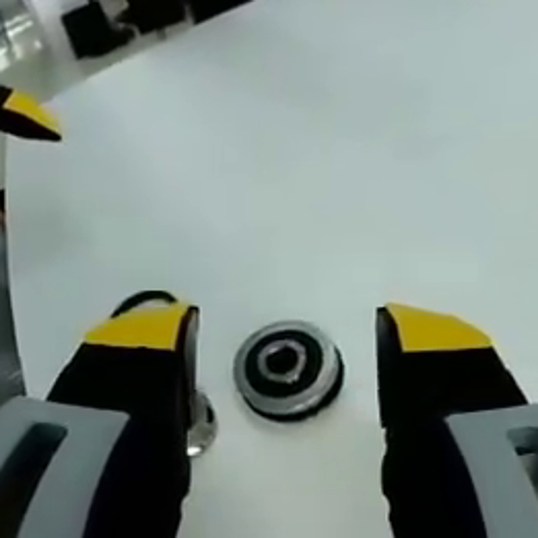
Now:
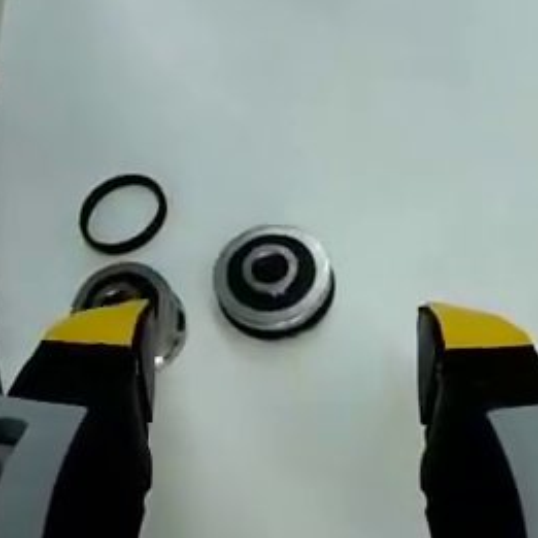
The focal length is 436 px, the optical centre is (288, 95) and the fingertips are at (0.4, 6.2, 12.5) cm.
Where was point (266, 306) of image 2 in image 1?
[283, 392]
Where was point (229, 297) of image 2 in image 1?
[249, 389]
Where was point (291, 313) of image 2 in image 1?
[305, 396]
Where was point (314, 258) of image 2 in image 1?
[320, 345]
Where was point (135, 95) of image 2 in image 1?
[143, 213]
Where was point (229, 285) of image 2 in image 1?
[248, 379]
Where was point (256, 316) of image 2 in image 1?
[275, 403]
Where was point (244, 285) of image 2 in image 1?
[261, 377]
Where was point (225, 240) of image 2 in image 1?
[240, 340]
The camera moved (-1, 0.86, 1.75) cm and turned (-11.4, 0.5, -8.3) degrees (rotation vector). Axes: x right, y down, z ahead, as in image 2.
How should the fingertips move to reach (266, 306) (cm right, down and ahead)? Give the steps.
In image 1: (283, 392)
Lens distortion: too large to triangulate
Depth by eye ≈ 13.3 cm
Right of the camera ≈ -0.7 cm
Down from the camera ≈ 7.0 cm
From the fingertips = (right, down, depth) − fingertips = (-0.7, 7.0, 13.3) − (0.4, 6.2, 12.5) = (-1.1, 0.8, 0.8) cm
If I closed now, would that point be between the fingertips? maybe
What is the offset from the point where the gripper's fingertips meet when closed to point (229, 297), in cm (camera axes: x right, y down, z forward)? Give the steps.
In image 1: (249, 389)
Lens distortion: too large to triangulate
Depth by eye ≈ 13.8 cm
Right of the camera ≈ -2.0 cm
Down from the camera ≈ 7.0 cm
From the fingertips = (right, down, depth) − fingertips = (-2.0, 7.0, 13.8) − (0.4, 6.2, 12.5) = (-2.4, 0.8, 1.3) cm
If I closed now, would that point be between the fingertips? maybe
